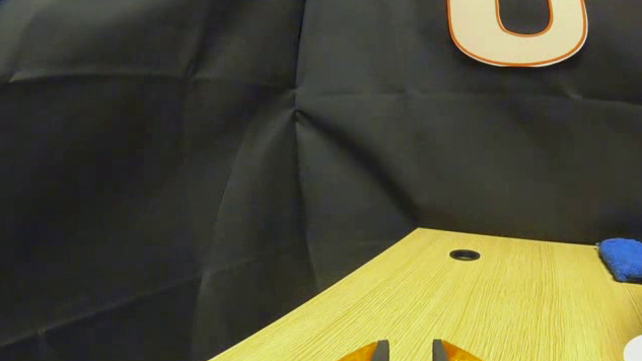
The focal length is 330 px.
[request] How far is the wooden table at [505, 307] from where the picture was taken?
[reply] Roughly 321 mm
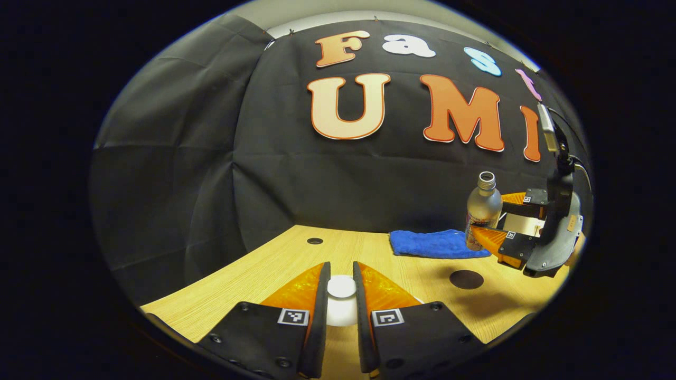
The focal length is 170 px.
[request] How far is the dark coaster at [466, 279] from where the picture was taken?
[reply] Roughly 274 mm
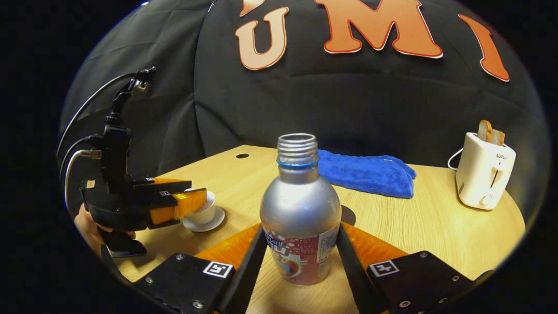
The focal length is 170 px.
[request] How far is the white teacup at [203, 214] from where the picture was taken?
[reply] Roughly 251 mm
